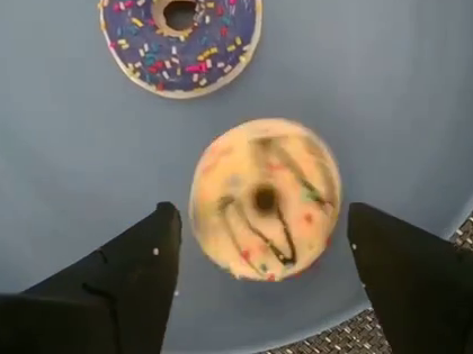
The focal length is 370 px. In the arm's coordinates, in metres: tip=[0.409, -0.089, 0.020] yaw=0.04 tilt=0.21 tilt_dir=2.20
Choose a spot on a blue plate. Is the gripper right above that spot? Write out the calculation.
Blue plate: at (5, 174)
Going straight down, the gripper lands at: (268, 219)
Gap right in the image ≈ -0.091 m
Gap up in the image ≈ 0.010 m
Image right, in the arm's axes = (cos(yaw), sin(yaw)) = (cos(0.04), sin(0.04)) = (0.999, 0.040)
Image up, in the arm's axes = (-sin(yaw), cos(yaw)) = (-0.040, 0.999)
Move = gap right * image right + gap up * image up = -0.091 * (0.999, 0.040) + 0.010 * (-0.040, 0.999) = (-0.091, 0.006) m
New position = tip + move = (0.409, -0.089) + (-0.091, 0.006) = (0.318, -0.083) m
Length of the move = sqrt((-0.091)^2 + 0.006^2) = 0.091 m
Lined up (within 0.02 m)? 0.091 >= 0.02, so no
